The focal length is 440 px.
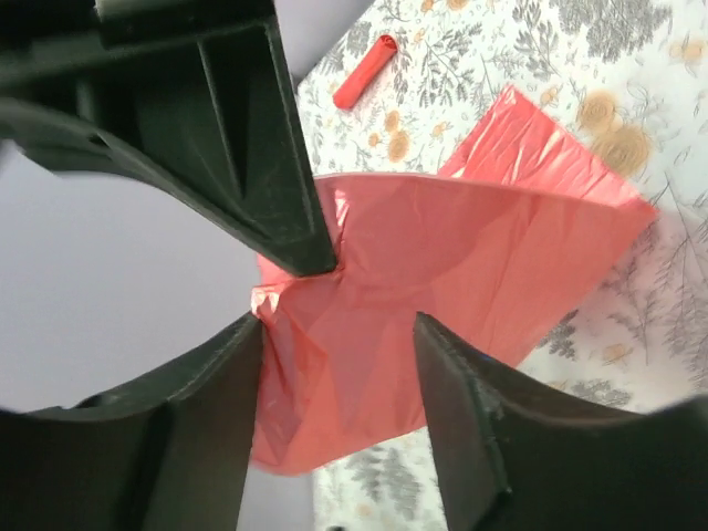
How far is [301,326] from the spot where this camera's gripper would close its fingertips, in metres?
0.017

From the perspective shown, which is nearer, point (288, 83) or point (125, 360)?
point (288, 83)

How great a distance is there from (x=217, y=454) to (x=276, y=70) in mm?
111

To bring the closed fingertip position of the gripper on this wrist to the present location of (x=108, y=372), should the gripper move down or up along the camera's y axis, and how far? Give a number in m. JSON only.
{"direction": "down", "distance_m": 0.107}

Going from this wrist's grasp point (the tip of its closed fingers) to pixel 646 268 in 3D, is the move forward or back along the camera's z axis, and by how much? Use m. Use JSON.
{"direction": "forward", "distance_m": 0.161}

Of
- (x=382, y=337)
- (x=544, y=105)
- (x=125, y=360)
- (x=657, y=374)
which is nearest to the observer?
(x=382, y=337)

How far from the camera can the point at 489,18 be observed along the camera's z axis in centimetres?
44.8

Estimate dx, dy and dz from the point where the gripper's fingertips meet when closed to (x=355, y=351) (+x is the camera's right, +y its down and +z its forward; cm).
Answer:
(0.5, 1.0, 0.1)

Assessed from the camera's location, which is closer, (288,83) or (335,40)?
(288,83)

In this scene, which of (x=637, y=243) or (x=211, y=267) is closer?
(x=637, y=243)

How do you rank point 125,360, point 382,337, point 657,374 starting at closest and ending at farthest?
point 382,337
point 657,374
point 125,360

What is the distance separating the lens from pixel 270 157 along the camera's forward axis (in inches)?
5.44

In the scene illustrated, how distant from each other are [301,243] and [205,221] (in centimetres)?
55.1

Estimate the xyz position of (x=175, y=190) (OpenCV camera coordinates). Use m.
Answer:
(-0.055, -0.025, 0.139)

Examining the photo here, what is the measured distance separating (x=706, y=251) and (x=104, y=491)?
13.98 inches

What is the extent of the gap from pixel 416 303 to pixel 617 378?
24.4 centimetres

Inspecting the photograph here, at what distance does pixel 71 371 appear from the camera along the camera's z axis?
50.3 cm

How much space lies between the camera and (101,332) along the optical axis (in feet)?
1.745

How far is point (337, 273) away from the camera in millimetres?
143

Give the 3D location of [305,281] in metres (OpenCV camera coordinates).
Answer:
(-0.013, 0.004, 0.139)

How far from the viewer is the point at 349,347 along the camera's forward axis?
0.149 metres

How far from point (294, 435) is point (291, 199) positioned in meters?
0.076

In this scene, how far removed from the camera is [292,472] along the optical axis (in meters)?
0.144

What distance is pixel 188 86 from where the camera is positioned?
138 millimetres

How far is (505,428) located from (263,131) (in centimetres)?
11.1

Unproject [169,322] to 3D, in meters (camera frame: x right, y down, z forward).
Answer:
(-0.236, 0.071, 0.581)

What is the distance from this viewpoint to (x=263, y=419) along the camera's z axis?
0.137 meters
